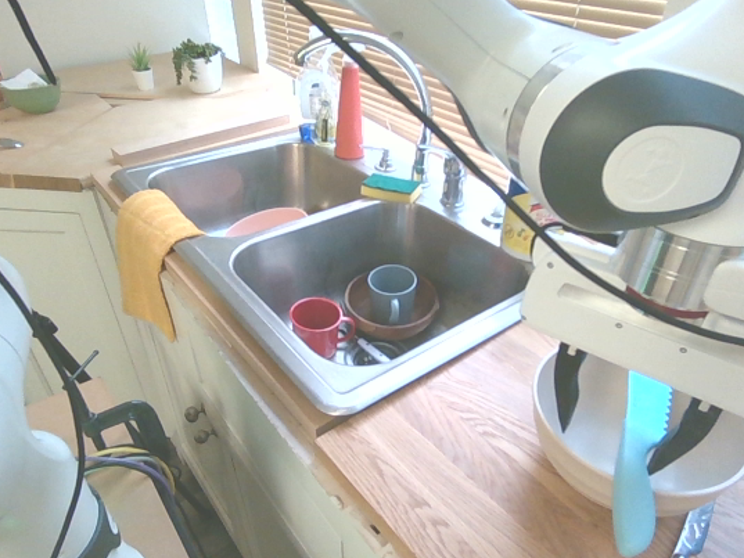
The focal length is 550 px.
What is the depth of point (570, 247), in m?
0.41
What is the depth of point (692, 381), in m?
0.38
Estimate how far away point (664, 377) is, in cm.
39.2
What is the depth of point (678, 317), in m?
0.36
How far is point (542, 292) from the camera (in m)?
0.43
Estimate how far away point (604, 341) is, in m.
0.41
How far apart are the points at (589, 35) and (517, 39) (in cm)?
4.7
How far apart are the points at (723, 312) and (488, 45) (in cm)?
21.9
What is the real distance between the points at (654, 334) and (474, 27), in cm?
24.0
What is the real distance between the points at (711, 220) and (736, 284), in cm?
4.3
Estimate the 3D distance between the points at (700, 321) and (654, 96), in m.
0.17
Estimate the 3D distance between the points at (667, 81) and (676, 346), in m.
0.20
